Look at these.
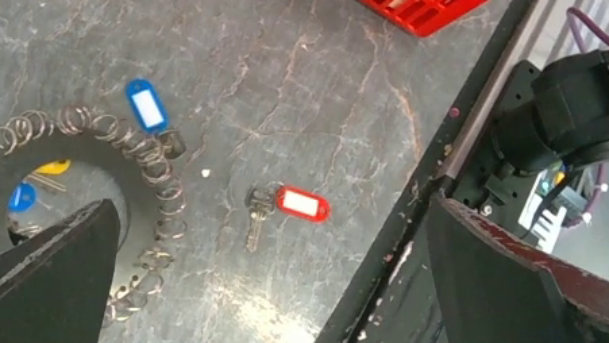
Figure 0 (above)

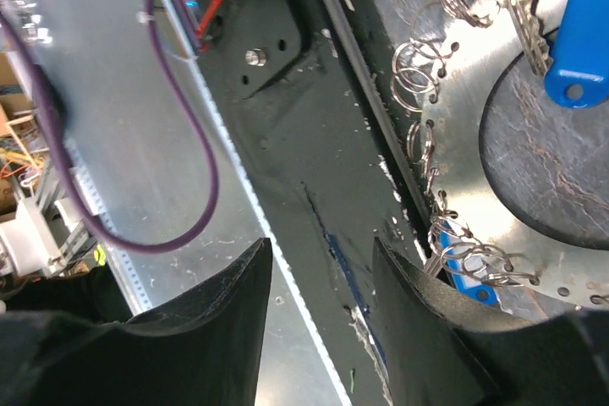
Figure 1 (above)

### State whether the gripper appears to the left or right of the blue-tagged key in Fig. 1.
left

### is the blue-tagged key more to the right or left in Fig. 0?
left

